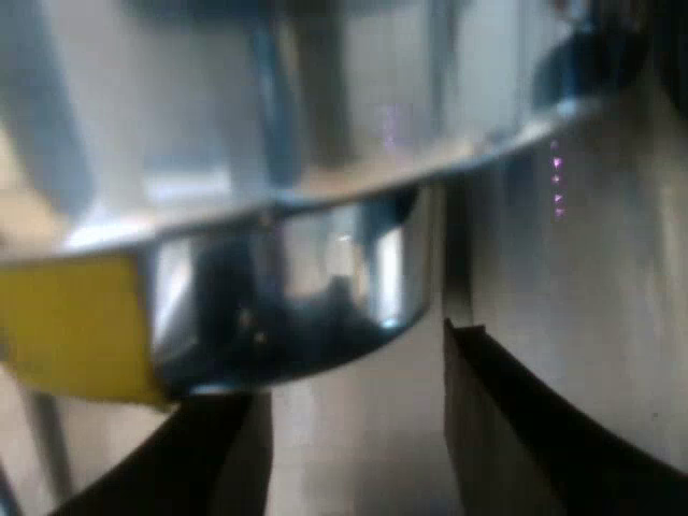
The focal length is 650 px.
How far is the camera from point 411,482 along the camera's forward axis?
0.174 metres

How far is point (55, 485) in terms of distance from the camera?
0.178 meters

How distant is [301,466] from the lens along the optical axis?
0.572 ft

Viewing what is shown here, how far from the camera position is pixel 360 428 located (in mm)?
172

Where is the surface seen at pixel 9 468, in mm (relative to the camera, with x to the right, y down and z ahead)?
(-92, 53, 176)

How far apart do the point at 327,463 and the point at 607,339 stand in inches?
3.15

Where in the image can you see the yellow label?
(70, 323)

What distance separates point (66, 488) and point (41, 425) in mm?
18

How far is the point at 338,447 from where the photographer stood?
173 mm

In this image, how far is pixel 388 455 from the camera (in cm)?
17.3

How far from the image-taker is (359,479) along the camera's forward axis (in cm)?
17.5

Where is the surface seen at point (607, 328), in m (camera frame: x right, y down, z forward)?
(0.066, 0.015, 0.170)

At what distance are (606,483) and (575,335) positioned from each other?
4.28 inches

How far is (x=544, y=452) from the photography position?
2.95 inches

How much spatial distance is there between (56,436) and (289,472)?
0.064 meters
